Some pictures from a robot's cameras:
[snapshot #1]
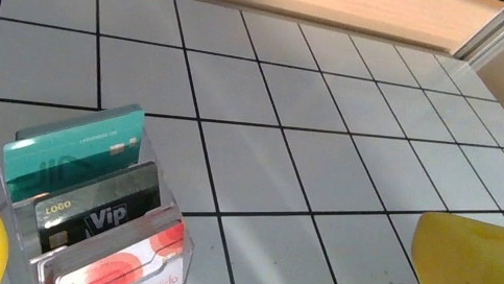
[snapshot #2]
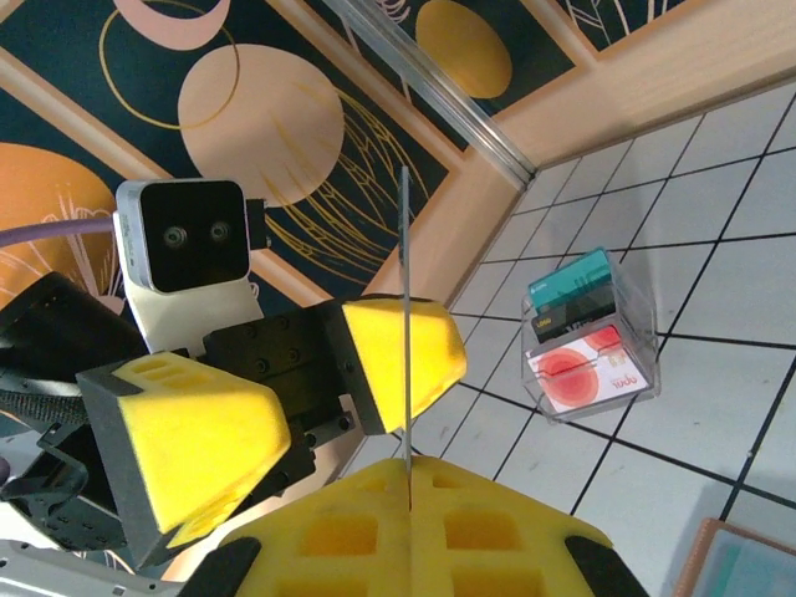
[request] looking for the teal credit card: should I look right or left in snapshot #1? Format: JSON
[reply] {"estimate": "left"}
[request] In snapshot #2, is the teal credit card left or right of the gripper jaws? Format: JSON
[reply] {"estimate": "right"}
